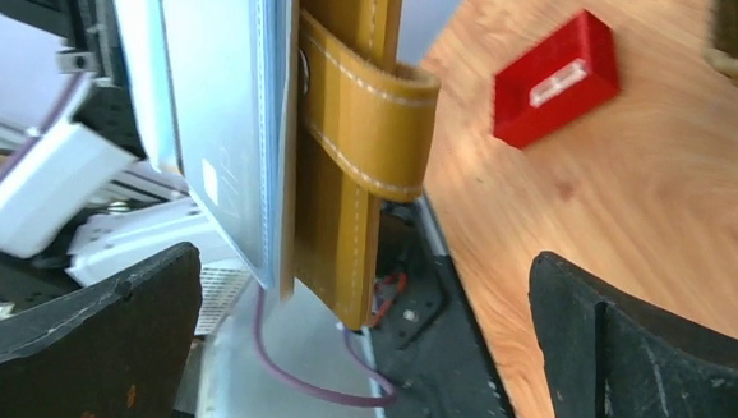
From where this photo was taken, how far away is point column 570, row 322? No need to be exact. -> approx. 0.11 m
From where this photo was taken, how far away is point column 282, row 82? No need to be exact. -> approx. 0.10 m
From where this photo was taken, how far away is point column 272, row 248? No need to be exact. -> approx. 0.12 m
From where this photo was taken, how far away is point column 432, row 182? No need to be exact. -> approx. 0.55 m
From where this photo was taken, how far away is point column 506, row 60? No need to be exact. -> approx. 0.51 m
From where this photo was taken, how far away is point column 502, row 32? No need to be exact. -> approx. 0.54 m
